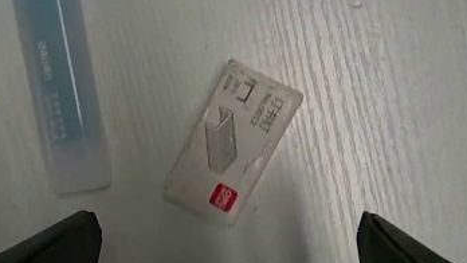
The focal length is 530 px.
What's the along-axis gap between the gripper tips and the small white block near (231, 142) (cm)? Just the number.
4.6
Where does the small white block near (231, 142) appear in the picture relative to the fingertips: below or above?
above
